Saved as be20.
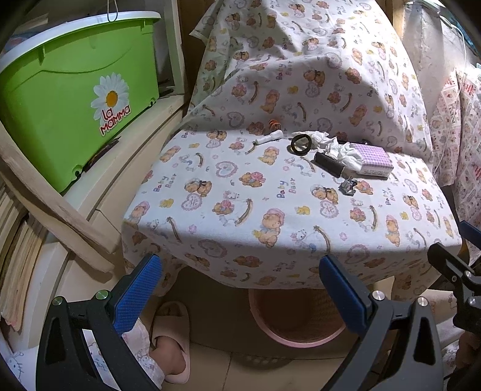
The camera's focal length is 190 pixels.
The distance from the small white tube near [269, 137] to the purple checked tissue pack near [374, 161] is 18 cm.
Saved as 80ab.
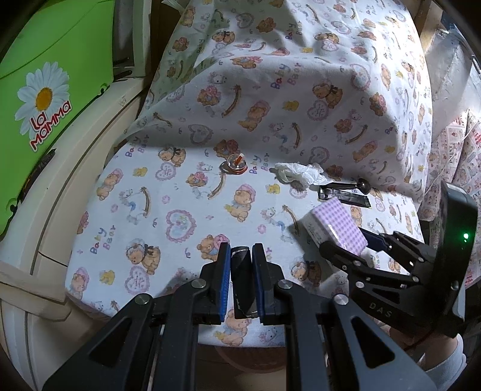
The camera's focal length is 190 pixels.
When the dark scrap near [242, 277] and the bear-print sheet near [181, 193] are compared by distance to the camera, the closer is the dark scrap.
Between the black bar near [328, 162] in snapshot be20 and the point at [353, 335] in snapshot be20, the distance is 56 cm.
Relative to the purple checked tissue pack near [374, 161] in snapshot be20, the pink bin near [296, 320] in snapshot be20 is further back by 21 cm.
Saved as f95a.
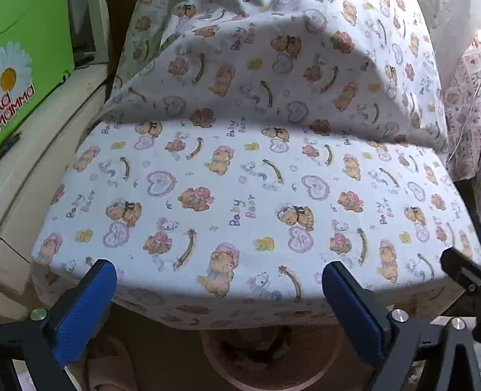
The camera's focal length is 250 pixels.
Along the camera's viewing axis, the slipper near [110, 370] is 38 cm out.
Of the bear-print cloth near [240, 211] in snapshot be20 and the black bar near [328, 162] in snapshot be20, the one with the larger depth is the black bar.
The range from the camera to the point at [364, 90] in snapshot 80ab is 15 cm.
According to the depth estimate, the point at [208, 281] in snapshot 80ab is 8 cm from the camera.
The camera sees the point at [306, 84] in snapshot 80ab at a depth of 16 cm.
